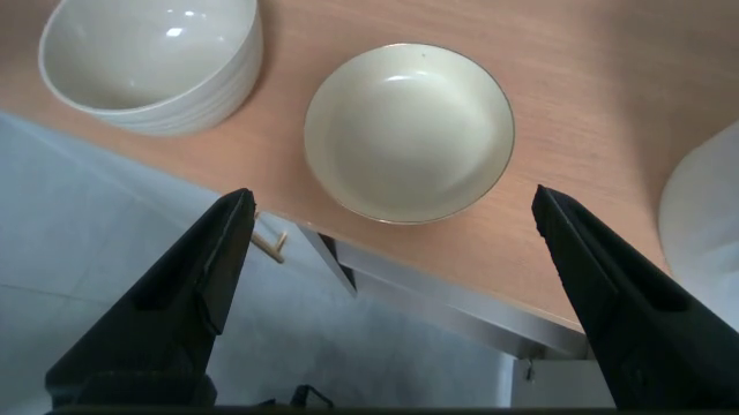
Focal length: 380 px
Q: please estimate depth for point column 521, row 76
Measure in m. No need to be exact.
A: 0.31 m
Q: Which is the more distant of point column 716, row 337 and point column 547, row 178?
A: point column 547, row 178
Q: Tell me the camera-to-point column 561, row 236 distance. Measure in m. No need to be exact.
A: 0.10 m
